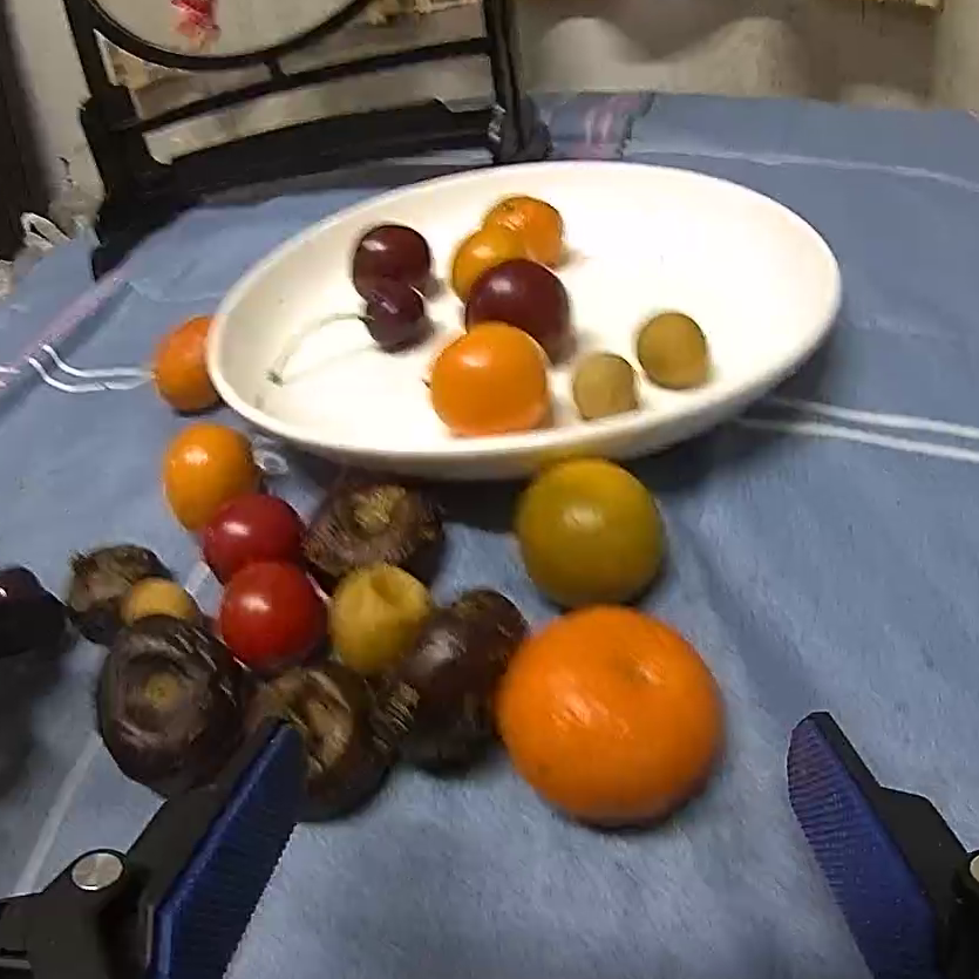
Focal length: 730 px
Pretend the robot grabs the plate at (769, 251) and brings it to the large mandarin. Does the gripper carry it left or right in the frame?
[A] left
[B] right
[A]
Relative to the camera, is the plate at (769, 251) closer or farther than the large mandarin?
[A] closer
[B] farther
[B]
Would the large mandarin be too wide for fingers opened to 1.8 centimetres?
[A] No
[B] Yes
[B]
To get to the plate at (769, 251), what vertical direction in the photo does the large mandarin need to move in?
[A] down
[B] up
[B]
